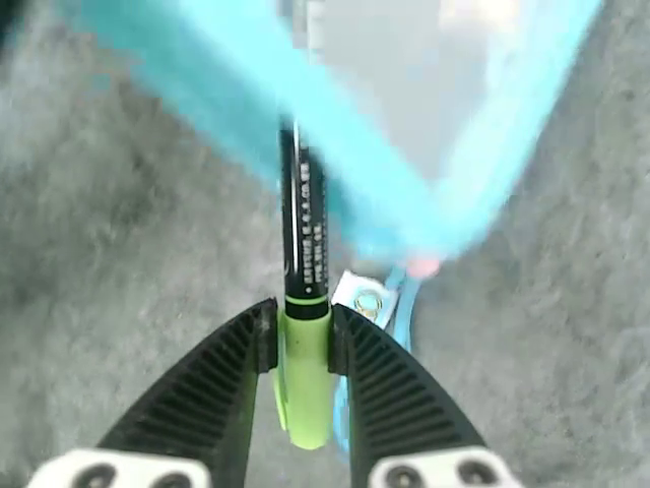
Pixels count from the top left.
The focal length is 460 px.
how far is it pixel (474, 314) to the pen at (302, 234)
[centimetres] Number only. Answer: 12.9
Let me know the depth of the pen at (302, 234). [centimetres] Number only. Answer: 11.9
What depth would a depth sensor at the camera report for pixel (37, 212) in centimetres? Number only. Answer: 19.4
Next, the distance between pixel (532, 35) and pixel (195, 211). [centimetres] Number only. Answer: 15.8
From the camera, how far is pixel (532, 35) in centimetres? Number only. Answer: 18.8
